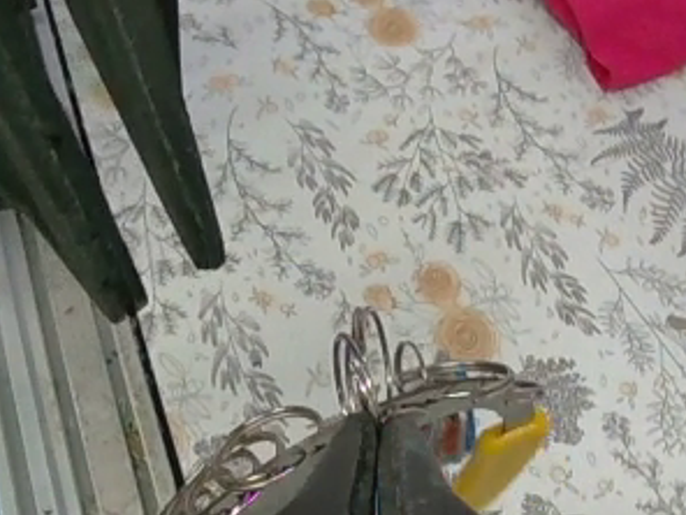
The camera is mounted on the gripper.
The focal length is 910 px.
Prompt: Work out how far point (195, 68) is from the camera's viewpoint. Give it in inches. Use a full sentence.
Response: As far as I can tell, point (195, 68) is 25.5 inches from the camera.

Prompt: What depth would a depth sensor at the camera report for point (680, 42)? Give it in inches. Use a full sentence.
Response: Seen from the camera, point (680, 42) lies at a depth of 26.6 inches.

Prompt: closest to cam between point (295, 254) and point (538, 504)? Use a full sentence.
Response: Weighing point (295, 254) against point (538, 504) for camera distance, the nearer is point (538, 504).

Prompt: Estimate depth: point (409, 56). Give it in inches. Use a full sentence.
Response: Measured from the camera, point (409, 56) is 26.2 inches away.

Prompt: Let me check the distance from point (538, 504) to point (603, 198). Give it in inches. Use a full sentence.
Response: Measured point to point, point (538, 504) and point (603, 198) are 8.8 inches apart.

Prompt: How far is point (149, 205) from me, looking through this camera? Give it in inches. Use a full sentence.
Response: The picture puts point (149, 205) at a depth of 22.9 inches.

